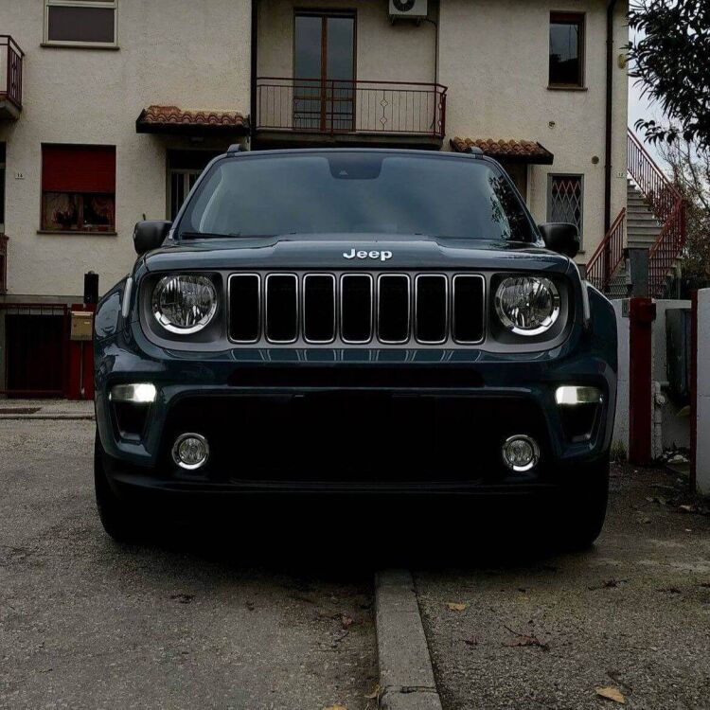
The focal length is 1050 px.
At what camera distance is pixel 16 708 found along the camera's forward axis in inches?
114

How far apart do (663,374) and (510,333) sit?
4072mm

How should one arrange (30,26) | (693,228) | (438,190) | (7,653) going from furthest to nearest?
1. (693,228)
2. (30,26)
3. (438,190)
4. (7,653)

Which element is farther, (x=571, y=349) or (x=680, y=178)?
(x=680, y=178)

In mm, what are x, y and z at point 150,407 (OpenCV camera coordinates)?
(-768, 198, 3951)

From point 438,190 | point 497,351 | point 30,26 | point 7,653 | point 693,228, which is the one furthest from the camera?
point 693,228

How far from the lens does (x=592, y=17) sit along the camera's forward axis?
2259cm

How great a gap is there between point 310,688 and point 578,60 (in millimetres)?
21636

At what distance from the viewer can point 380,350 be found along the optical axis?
155 inches

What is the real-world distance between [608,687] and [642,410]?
4858 mm

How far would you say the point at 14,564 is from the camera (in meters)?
4.59

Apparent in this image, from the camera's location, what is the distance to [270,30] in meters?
22.1

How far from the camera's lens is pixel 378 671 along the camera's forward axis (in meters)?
3.19

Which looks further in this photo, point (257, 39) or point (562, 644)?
point (257, 39)

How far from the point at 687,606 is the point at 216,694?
1.84m

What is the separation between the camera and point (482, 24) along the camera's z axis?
22.1 metres

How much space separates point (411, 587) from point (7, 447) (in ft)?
21.4

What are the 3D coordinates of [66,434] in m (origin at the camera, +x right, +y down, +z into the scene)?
(-3.02, 0.84, 10.98)

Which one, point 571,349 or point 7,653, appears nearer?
point 7,653

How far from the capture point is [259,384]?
390 centimetres

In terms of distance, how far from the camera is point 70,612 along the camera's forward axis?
12.6ft

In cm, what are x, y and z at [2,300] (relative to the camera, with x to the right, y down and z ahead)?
(-649, -100, 1933)

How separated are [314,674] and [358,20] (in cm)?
2050
